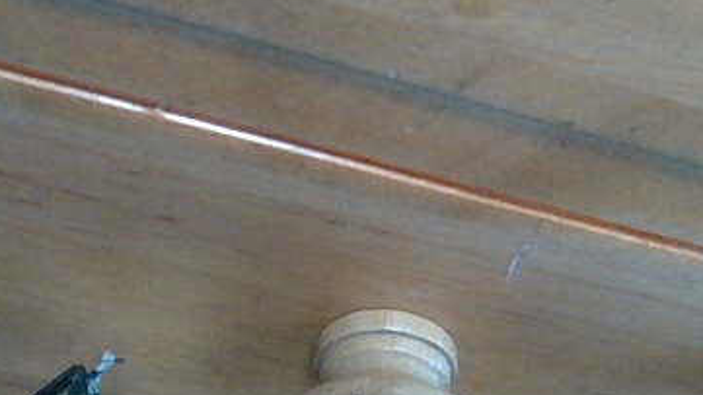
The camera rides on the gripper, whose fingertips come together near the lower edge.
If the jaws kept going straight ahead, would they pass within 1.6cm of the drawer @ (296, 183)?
No
